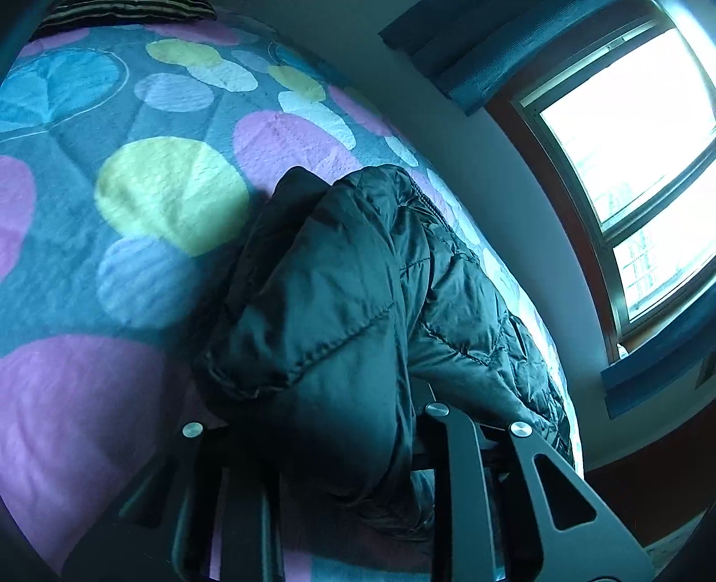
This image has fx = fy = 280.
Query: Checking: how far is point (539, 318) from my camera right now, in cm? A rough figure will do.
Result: Roughly 65 cm.
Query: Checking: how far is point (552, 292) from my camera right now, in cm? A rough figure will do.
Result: Roughly 70 cm.
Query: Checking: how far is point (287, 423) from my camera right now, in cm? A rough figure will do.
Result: Roughly 6 cm.
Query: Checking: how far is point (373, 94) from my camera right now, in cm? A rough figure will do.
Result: Roughly 53 cm.
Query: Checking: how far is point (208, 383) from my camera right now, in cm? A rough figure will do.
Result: Roughly 7 cm.
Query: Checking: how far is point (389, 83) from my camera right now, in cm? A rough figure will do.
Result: Roughly 51 cm.
